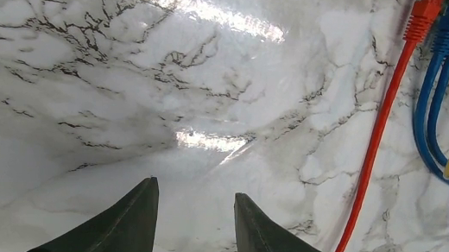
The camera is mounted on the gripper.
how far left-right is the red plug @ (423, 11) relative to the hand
right: 13.0 centimeters
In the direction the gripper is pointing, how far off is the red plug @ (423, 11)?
roughly 10.7 centimeters
